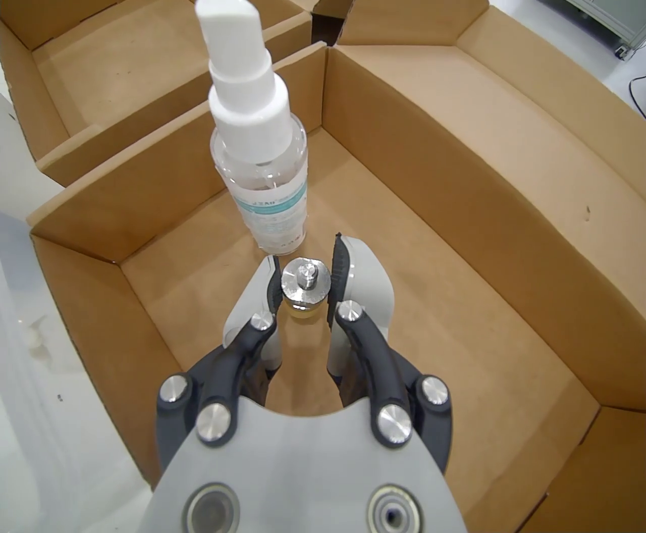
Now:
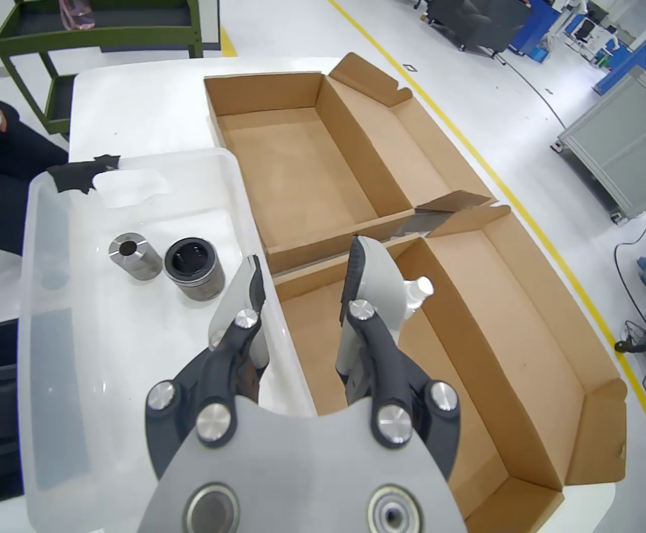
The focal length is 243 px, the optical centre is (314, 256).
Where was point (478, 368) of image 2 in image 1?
[505, 243]
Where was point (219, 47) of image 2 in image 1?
hidden
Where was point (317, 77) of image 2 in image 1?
out of view
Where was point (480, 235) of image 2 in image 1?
[455, 52]
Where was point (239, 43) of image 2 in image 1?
hidden
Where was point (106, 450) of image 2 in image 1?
out of view
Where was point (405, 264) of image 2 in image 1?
[335, 123]
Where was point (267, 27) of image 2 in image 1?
out of view
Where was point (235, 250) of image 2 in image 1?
hidden
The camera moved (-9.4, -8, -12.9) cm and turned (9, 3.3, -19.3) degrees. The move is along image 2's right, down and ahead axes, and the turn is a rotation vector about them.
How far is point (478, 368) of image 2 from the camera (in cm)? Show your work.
Same point in image 1: (505, 243)
Lens distortion: too large to triangulate
Depth by eye ≈ 27.8 cm
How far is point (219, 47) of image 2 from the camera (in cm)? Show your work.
Same point in image 1: hidden, so can't triangulate
Depth by eye ≈ 155.7 cm
